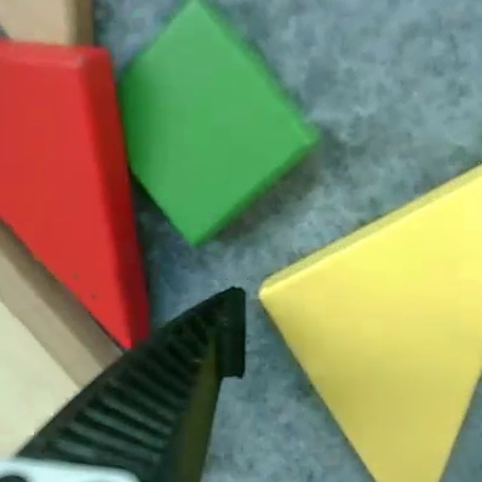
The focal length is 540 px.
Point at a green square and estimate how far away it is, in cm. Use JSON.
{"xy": [213, 128], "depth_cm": 10.5}
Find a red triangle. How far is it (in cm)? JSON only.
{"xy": [19, 114], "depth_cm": 10.6}
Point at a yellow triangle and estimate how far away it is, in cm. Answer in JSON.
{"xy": [389, 316], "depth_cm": 10.9}
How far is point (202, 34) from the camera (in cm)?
10.1
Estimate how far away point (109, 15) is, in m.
0.11
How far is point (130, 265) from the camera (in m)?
0.12
